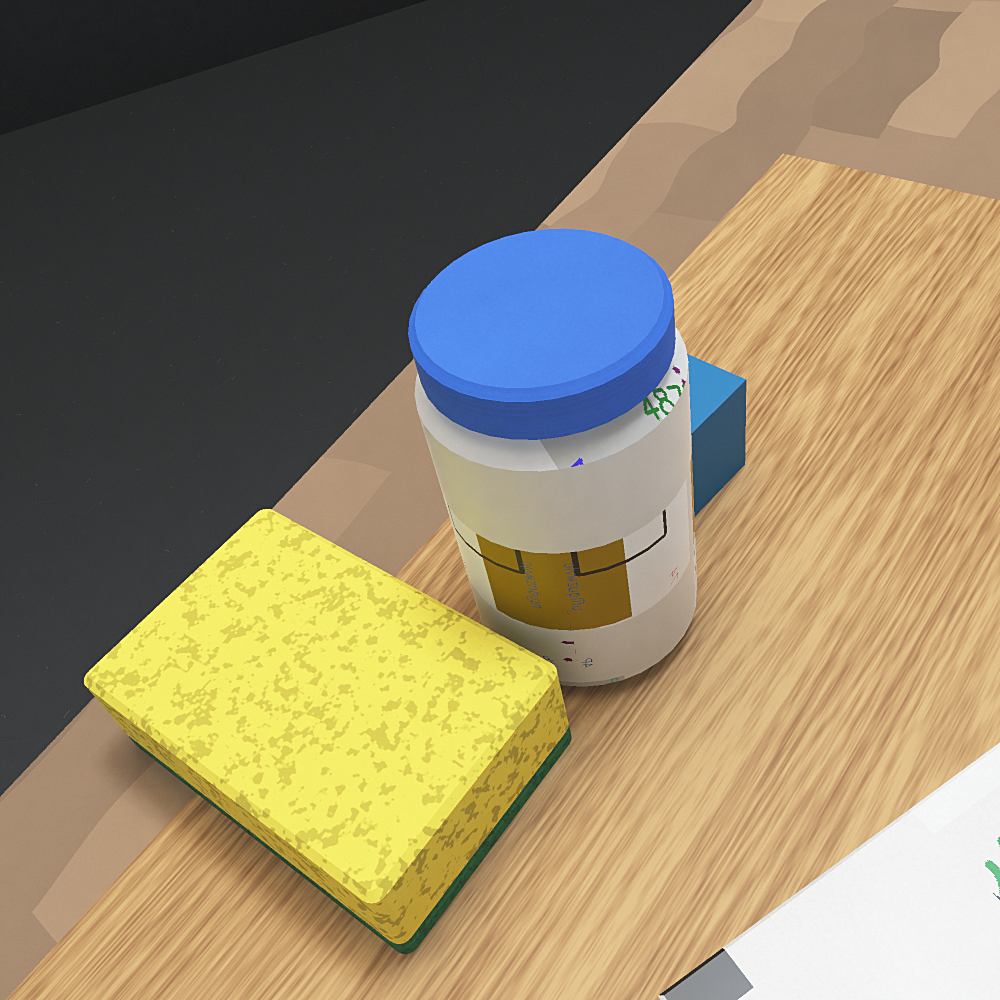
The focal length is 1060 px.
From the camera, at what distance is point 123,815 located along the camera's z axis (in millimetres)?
295

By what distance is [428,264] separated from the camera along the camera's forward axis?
184.6 centimetres

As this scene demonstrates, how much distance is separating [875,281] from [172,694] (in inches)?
11.23

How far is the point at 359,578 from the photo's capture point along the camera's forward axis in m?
0.290

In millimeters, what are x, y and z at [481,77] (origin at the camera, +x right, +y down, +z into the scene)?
(-40, -909, 2273)

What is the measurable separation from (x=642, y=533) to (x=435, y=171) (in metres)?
1.917

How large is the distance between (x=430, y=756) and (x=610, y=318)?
0.362 feet

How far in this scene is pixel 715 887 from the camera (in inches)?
10.03

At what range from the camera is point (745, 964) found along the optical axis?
193mm

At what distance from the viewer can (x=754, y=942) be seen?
195 mm

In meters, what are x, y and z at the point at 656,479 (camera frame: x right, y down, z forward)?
(0.036, -0.005, 0.241)

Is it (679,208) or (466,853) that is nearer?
(466,853)

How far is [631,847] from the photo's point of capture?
0.265 m

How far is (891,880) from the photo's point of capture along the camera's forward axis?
0.198 m

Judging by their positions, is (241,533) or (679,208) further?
(679,208)

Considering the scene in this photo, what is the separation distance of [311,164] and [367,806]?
81.58 inches

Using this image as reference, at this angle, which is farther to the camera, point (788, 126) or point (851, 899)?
point (788, 126)

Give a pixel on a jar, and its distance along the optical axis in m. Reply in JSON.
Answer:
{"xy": [564, 446], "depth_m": 0.226}
